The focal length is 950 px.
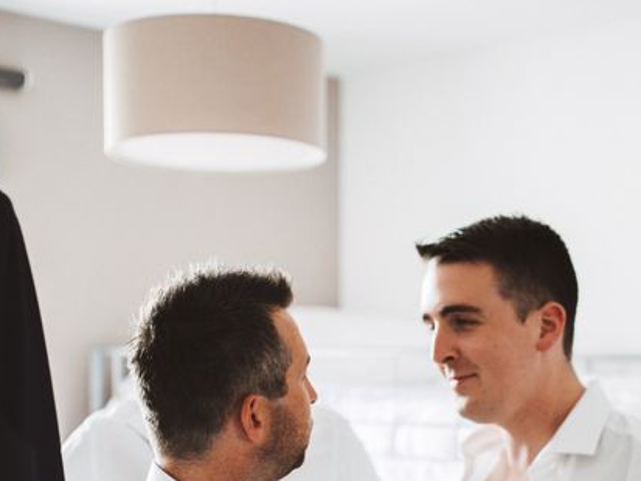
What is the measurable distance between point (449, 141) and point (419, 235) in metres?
0.56

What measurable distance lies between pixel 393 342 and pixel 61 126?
6.49ft

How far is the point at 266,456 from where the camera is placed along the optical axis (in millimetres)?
1158

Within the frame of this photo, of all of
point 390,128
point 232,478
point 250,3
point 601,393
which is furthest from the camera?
point 390,128

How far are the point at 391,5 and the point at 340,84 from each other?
4.91ft

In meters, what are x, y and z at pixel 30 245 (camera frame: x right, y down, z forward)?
(-1.35, 0.03, 4.55)

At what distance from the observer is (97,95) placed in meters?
4.80

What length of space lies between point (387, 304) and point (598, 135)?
1597 mm

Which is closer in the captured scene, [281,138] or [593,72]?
[281,138]

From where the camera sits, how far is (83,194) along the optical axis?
474cm

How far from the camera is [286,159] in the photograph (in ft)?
8.12

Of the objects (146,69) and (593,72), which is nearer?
(146,69)

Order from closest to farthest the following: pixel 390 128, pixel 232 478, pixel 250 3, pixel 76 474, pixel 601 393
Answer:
1. pixel 232 478
2. pixel 601 393
3. pixel 76 474
4. pixel 250 3
5. pixel 390 128

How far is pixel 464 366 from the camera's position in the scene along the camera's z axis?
5.00 feet

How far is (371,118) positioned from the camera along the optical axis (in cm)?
564

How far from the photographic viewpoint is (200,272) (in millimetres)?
1181

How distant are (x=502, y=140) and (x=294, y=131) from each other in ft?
10.1

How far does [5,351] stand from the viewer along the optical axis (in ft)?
2.56

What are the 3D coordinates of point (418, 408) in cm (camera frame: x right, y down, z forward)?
(35, 60, 334)

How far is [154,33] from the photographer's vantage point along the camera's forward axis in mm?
2050

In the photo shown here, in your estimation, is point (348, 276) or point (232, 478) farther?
point (348, 276)

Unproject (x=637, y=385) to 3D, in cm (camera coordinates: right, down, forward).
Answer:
(122, 56, 359)

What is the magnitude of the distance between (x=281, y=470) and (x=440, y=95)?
14.1ft
